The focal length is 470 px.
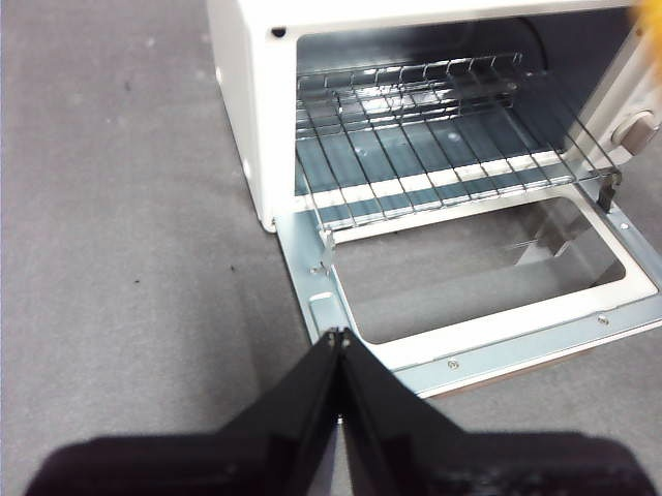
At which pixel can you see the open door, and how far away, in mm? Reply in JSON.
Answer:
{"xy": [486, 336], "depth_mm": 324}

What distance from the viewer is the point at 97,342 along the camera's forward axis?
33.9 centimetres

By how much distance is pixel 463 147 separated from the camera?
1.517ft

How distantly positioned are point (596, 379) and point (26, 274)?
0.44 metres

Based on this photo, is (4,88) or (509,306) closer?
(509,306)

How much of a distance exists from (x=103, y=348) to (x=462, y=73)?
0.42 metres

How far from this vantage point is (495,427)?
331 mm

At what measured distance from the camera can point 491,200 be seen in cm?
41.3

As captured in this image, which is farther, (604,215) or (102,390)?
(604,215)

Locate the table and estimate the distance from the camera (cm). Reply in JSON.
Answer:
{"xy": [123, 207], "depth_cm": 40.8}

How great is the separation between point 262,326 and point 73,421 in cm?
13.6

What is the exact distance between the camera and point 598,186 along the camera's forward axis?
431mm

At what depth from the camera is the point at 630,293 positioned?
0.35 meters

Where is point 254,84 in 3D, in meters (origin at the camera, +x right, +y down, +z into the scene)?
(-0.047, -0.093, 0.266)

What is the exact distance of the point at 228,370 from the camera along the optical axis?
0.34 metres

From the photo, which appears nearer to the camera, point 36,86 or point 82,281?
point 82,281

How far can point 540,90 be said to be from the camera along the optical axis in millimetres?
450

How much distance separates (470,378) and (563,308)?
94mm

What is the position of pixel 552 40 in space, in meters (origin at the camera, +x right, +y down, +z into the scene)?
(0.191, -0.186, 0.423)
